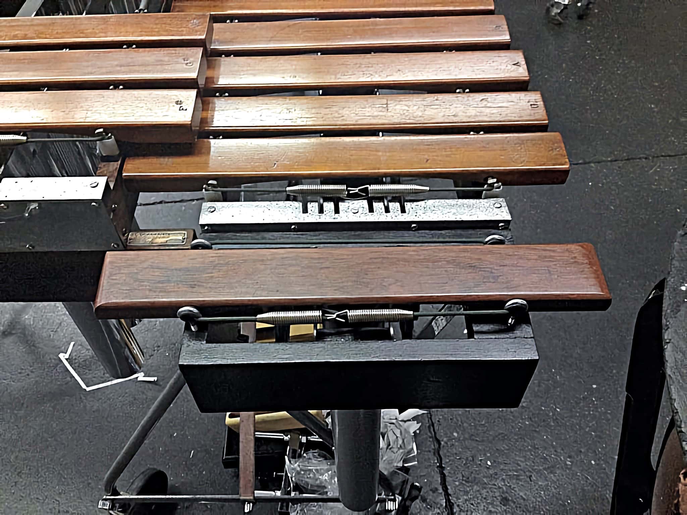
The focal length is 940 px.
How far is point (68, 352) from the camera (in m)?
1.612
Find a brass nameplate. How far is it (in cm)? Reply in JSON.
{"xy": [158, 239], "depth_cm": 97.7}
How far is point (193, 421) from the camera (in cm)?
150.6
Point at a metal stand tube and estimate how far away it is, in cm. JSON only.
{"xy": [143, 431], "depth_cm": 126.3}
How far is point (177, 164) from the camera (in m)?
1.018
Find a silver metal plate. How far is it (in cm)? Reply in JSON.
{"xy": [356, 215], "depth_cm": 97.8}
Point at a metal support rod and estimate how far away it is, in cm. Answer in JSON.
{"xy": [352, 315], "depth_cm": 88.5}
